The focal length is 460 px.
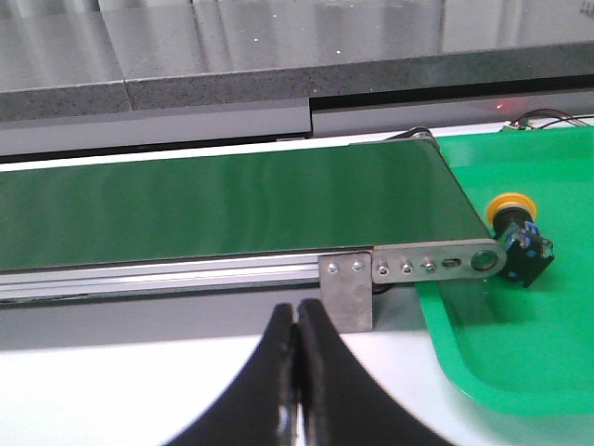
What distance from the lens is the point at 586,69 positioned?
1.771ft

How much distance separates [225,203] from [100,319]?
0.130 meters

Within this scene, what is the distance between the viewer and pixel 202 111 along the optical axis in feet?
1.873

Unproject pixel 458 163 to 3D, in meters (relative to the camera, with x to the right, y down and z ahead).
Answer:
(0.176, -0.052, 0.488)

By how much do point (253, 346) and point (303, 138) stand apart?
34.8 centimetres

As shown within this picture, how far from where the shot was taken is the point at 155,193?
1.197 ft

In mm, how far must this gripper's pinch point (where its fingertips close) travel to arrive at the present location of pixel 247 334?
220

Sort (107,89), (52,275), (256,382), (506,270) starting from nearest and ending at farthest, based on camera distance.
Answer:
(256,382) < (52,275) < (506,270) < (107,89)

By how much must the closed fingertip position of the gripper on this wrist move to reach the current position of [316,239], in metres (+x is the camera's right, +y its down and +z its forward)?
(0.011, -0.014, 0.179)

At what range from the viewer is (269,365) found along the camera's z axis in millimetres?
83

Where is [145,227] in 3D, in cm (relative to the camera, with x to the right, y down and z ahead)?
(-10.5, 1.1, 32.4)

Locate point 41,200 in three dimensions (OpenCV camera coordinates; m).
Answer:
(-0.204, -0.010, 0.372)

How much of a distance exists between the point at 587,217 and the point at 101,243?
396mm

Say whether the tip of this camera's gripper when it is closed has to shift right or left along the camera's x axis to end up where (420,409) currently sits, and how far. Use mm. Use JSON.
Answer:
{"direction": "right", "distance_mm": 71}

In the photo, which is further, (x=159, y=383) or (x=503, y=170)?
(x=503, y=170)

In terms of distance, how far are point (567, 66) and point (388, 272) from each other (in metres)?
0.419

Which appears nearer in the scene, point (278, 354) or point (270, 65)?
point (278, 354)

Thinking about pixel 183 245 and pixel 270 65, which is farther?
pixel 270 65

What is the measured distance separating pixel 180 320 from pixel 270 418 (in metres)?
0.293

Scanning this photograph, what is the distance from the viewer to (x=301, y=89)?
55.4 centimetres

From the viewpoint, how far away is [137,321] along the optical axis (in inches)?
13.66

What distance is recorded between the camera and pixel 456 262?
28.9 cm

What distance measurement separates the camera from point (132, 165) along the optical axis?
1.344 ft

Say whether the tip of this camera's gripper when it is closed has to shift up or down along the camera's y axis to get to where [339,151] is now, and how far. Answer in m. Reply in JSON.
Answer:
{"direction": "up", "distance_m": 0.085}

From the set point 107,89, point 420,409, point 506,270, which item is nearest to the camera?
point 420,409

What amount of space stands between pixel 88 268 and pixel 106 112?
0.332 meters

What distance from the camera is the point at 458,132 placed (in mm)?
569
